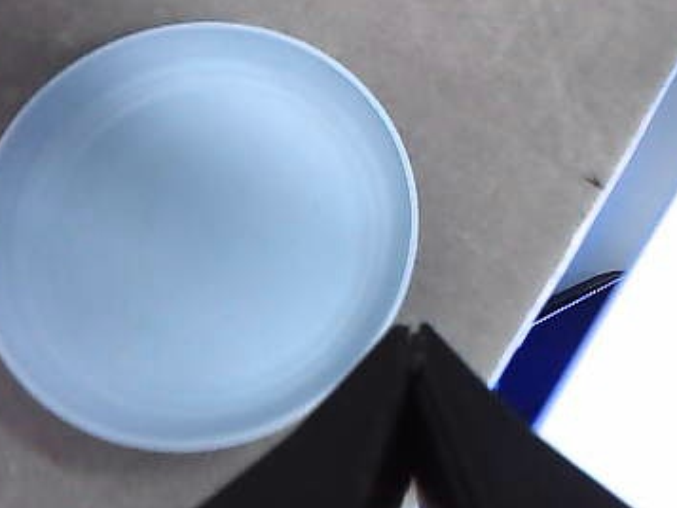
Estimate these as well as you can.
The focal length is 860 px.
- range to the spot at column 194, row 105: 16.9 in.
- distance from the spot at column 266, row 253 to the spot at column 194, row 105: 3.3 in.
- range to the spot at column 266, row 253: 16.2 in.
